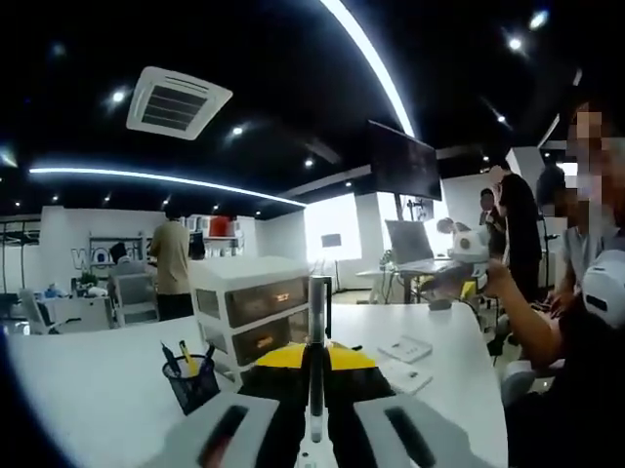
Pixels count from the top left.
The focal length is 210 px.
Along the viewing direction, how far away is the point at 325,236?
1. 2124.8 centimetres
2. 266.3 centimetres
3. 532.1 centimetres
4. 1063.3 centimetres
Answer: 3
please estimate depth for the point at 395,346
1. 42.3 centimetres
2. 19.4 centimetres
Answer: 1
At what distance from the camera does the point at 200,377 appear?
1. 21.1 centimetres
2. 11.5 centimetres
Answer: 1
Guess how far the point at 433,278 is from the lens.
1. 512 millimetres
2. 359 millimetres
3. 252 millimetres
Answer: 2
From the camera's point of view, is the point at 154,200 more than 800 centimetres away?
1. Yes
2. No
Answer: 2
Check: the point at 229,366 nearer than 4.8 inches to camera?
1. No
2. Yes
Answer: 1
